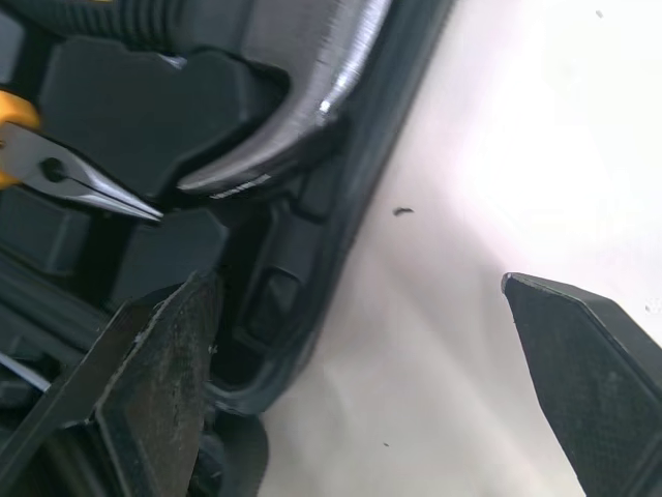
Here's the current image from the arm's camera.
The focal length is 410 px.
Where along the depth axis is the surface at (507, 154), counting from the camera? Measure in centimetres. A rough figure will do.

12 centimetres, roughly.

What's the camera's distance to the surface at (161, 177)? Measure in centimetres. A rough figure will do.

Maybe 12 centimetres.

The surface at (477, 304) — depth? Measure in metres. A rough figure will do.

I'd say 0.12 metres.

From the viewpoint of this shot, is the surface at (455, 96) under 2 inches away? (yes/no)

no

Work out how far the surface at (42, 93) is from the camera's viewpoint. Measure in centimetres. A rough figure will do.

Roughly 14 centimetres from the viewpoint.

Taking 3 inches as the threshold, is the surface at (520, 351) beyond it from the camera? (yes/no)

yes

